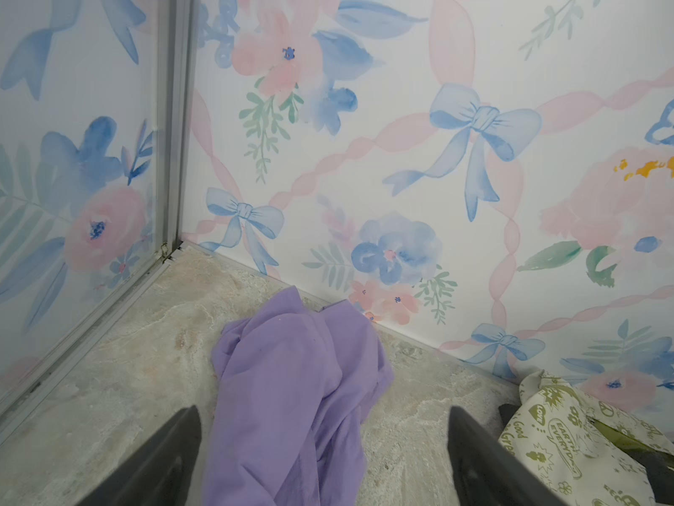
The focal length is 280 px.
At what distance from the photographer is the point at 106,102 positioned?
1.001 ft

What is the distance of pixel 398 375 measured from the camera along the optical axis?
506 mm

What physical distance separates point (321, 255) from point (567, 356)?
0.53 metres

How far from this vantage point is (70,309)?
14.34 inches

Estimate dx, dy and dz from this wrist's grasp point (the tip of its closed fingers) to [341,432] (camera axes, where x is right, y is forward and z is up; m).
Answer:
(0.011, 0.247, -0.151)

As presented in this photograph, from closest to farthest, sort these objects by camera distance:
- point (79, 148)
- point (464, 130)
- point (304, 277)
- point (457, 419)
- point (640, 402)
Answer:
point (457, 419), point (79, 148), point (464, 130), point (304, 277), point (640, 402)

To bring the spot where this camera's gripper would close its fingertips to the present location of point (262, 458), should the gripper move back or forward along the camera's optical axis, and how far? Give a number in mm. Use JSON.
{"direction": "forward", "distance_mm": 194}

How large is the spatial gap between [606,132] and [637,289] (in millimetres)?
277

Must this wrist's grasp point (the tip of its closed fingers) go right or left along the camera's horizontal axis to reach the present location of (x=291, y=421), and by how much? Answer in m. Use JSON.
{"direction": "left", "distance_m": 0.047}

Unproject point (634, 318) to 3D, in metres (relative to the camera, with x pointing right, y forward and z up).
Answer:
(0.523, 0.527, -0.108)

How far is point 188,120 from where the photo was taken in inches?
16.60

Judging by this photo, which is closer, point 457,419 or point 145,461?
point 145,461

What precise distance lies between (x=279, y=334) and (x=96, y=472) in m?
0.23

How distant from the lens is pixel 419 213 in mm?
468

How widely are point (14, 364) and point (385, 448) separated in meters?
0.48

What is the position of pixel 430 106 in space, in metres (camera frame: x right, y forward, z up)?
(0.123, 0.388, 0.182)

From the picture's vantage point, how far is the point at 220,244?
0.55 m

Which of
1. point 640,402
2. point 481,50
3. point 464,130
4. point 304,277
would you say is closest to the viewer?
point 481,50

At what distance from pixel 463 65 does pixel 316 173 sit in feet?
0.76

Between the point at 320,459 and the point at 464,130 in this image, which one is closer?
the point at 320,459

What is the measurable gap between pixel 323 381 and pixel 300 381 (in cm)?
2.9

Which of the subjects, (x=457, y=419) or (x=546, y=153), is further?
(x=546, y=153)

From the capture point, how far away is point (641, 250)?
0.46 m

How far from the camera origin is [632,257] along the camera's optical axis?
0.47 m

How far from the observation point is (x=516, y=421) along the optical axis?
0.46 metres

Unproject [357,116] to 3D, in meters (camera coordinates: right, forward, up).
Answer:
(0.027, 0.402, 0.178)

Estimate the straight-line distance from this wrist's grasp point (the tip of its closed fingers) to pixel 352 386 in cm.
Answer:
30.7
